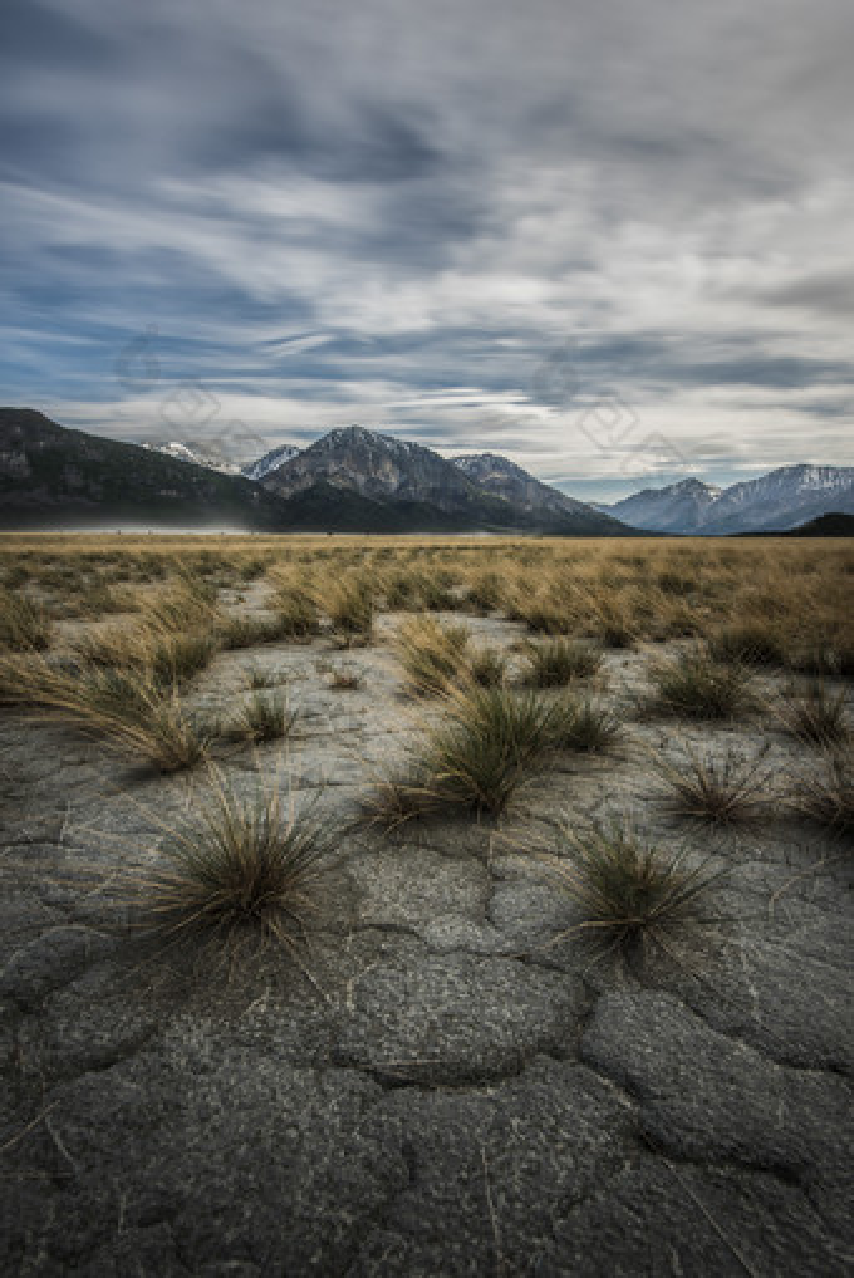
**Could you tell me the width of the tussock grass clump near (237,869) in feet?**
1.3

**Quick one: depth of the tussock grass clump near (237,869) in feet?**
4.3

